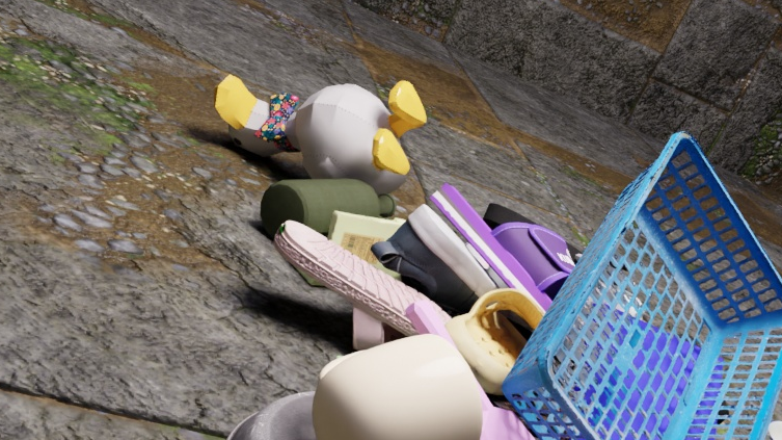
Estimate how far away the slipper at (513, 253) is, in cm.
110.5
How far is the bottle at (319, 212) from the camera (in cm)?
114.2
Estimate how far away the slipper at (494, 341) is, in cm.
96.5
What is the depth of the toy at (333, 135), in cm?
124.4
